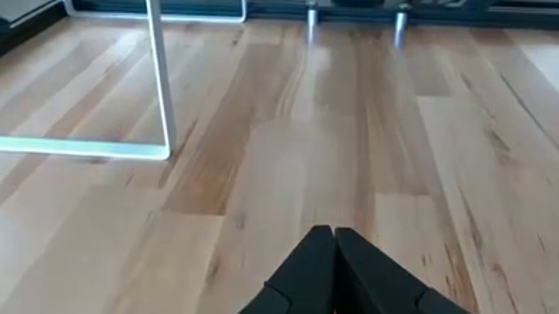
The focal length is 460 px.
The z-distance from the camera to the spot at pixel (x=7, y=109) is 36.9cm.
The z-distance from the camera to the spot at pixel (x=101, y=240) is 24.6cm.
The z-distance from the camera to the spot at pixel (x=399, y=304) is 6.7cm.
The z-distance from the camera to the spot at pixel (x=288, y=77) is 42.2cm.
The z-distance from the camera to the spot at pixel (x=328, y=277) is 7.6cm.
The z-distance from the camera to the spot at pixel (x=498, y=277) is 22.1cm.
